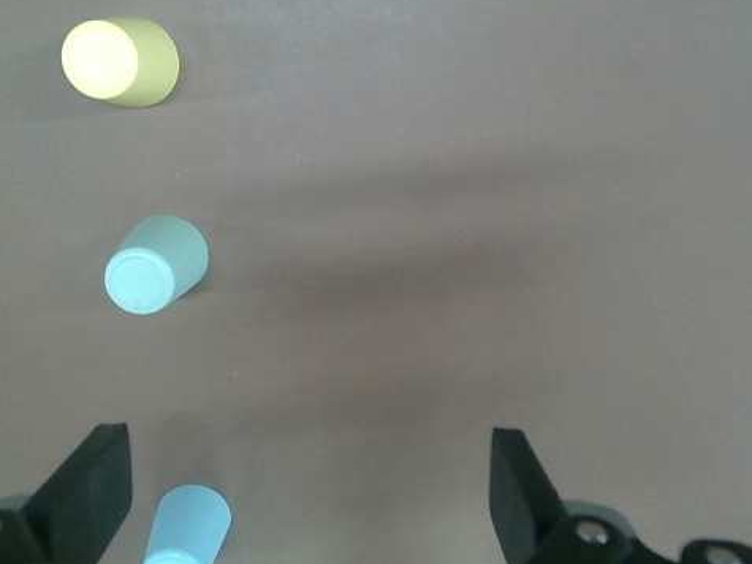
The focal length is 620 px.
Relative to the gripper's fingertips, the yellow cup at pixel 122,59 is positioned 159 millimeters to the left, 143 millimeters up and 306 millimeters forward.
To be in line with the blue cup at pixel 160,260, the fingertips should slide 142 millimeters to the left.
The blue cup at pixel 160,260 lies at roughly 486 millimeters from the camera.
